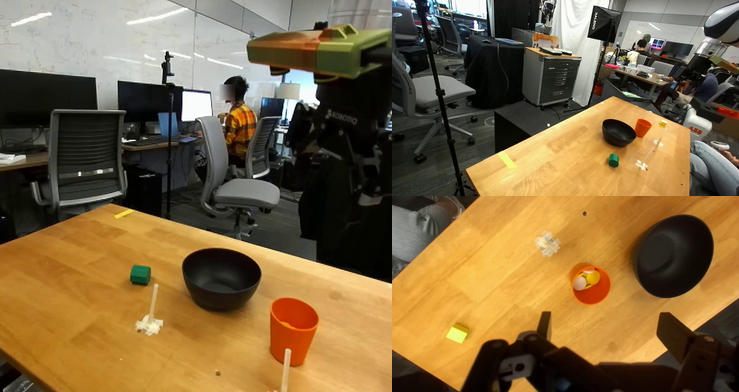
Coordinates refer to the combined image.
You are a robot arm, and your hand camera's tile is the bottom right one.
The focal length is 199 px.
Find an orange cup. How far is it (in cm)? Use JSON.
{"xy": [594, 294], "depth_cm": 41.2}
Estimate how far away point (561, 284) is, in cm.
46.1
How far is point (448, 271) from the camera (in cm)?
41.4
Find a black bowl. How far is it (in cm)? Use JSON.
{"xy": [675, 256], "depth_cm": 46.3}
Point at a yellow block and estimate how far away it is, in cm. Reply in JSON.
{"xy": [457, 333], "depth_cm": 43.8}
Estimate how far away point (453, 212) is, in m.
0.825
